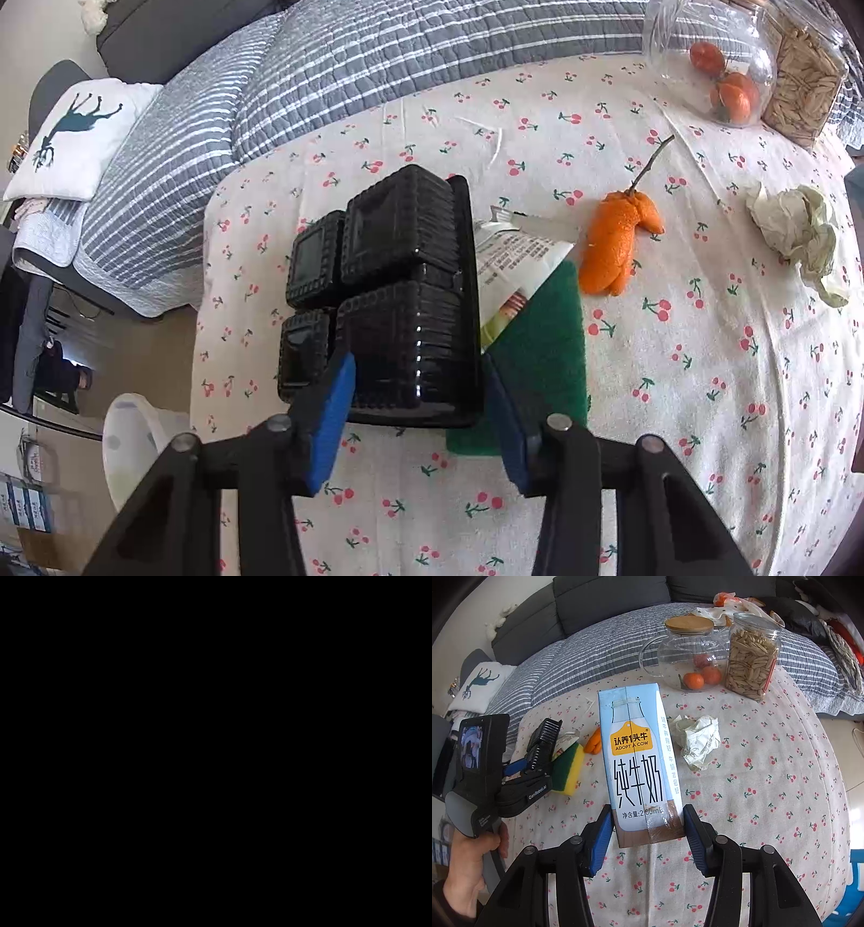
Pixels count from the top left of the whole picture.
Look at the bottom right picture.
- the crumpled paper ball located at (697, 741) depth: 0.190 m
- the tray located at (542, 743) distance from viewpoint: 0.230 m
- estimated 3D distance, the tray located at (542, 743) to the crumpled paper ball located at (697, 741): 0.234 m
